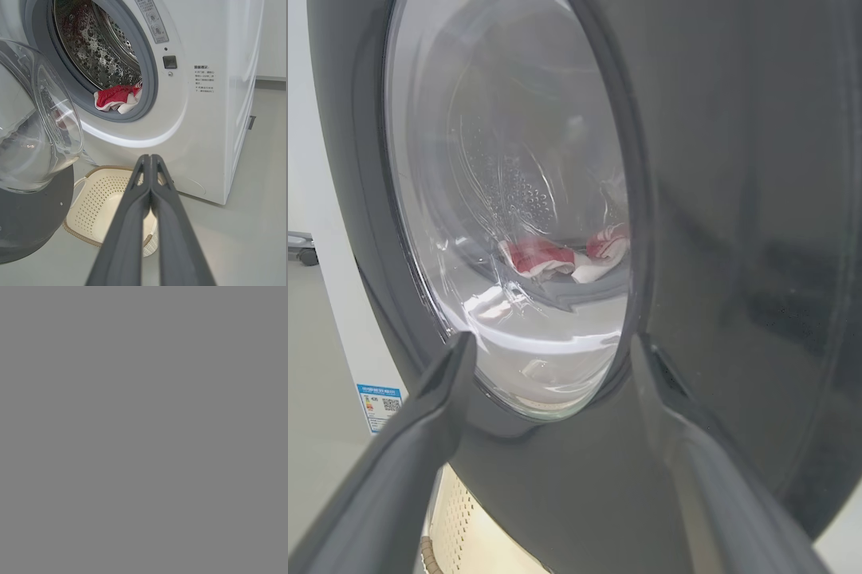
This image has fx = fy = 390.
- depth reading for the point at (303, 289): 1056 mm.
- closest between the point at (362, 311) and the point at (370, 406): The point at (362, 311).
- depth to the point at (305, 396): 717 mm.
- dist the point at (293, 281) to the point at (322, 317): 251 mm.
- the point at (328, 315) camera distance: 955 mm.
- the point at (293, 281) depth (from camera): 1090 mm.
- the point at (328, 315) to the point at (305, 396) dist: 294 mm.
